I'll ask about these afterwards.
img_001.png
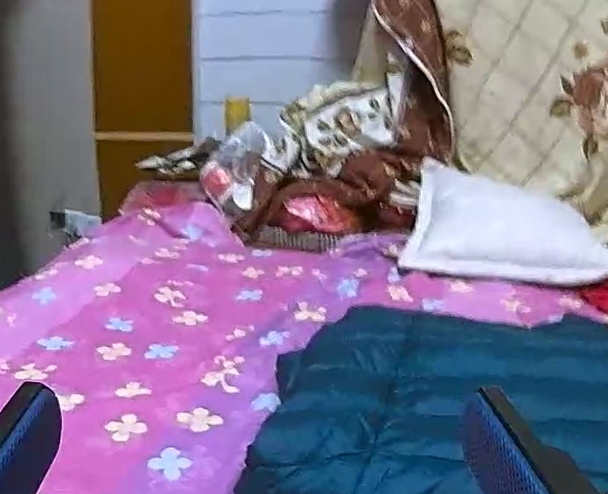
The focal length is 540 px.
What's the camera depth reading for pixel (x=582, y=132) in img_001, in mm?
1056
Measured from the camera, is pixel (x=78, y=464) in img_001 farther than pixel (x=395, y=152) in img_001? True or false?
False
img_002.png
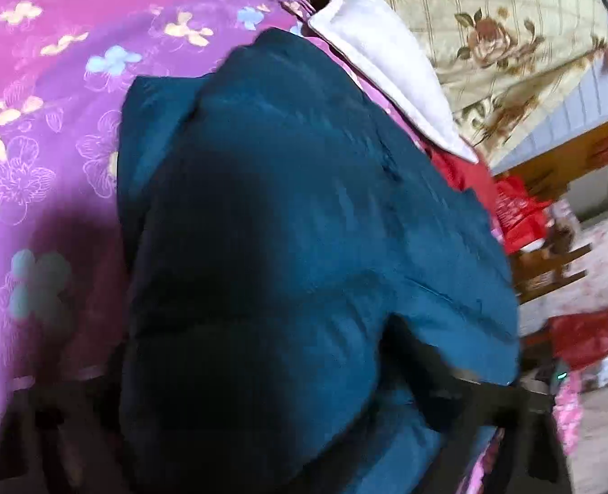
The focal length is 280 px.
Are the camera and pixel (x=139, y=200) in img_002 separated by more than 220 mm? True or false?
False
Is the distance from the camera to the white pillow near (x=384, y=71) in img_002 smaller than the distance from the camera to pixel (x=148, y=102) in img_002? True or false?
False
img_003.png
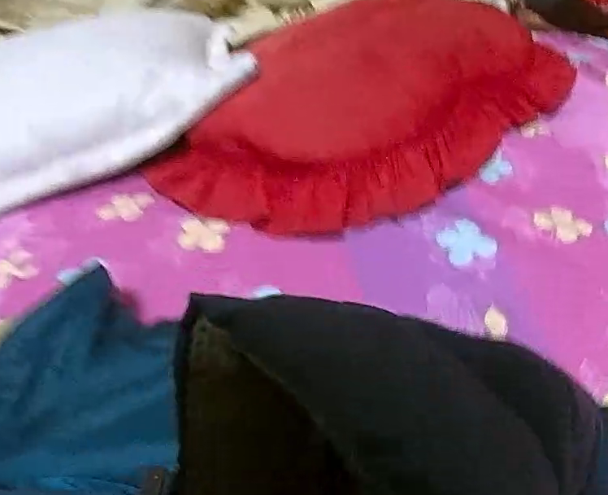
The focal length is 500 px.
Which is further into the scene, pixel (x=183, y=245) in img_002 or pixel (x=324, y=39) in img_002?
pixel (x=324, y=39) in img_002
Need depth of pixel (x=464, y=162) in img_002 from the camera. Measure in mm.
483
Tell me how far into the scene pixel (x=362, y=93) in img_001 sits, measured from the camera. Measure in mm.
1196
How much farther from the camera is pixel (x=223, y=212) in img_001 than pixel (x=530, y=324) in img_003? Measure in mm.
850
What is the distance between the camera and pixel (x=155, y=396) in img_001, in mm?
536
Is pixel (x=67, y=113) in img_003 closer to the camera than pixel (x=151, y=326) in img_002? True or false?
False
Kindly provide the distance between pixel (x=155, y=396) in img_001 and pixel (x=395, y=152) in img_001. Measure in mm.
790
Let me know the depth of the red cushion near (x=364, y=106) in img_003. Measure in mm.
360
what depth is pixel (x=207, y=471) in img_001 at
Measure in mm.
434
